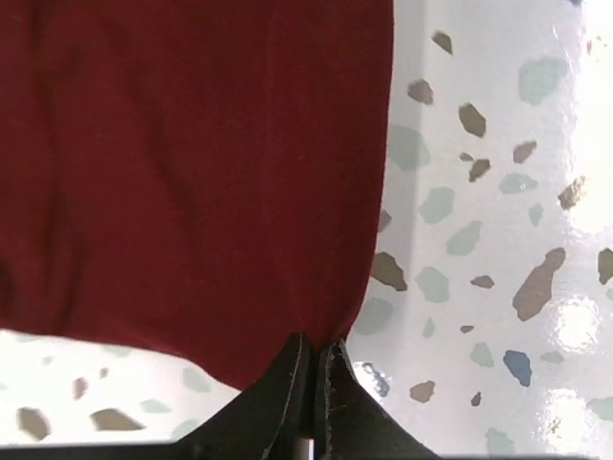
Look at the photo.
distance the maroon t-shirt at 158,145 to the table at 566,208: 166 millimetres
point 270,251 ↔ point 579,3 distance: 149 millimetres
the table at 566,208 camera distance: 183 millimetres
point 579,3 camera depth: 181 millimetres
